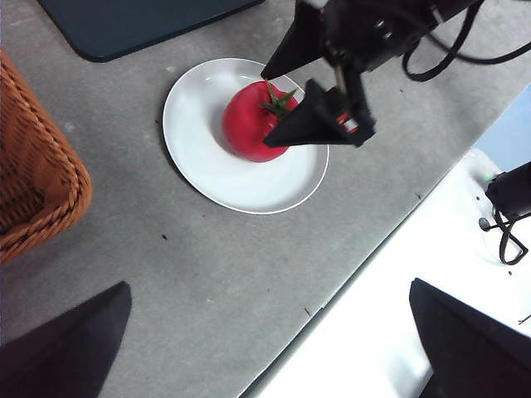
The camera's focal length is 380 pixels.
With respect to the gripper tips, the lateral displacement of the brown wicker basket near <45, 182> is 185mm to the left.
Measured left/right from the fingertips, the tomato near <251, 115> sits 21mm to the left.
Compared with the fingertips, the white plate near <271, 186> sits off to the side by 1mm to the left.
